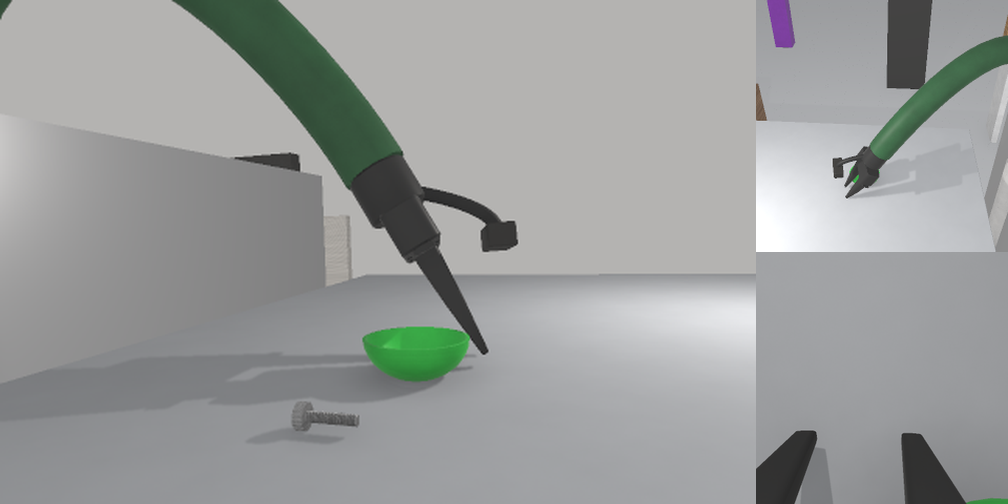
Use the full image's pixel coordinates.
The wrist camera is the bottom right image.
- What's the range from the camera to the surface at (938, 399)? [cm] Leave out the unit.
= 11.1
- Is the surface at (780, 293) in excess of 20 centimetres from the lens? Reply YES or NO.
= NO.
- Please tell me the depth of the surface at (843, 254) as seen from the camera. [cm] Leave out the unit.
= 10.9
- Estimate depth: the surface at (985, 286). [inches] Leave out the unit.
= 4.6
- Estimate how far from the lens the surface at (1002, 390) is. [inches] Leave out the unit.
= 4.6
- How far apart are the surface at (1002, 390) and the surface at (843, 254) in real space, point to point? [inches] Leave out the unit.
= 3.8
